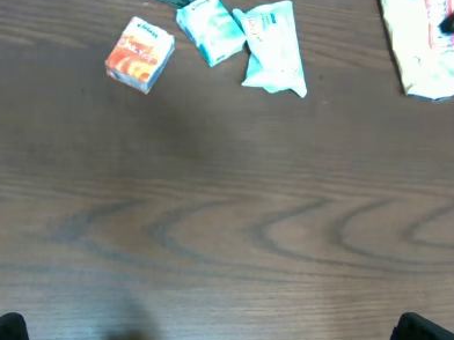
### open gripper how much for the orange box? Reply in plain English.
The width of the orange box is 55 millimetres.

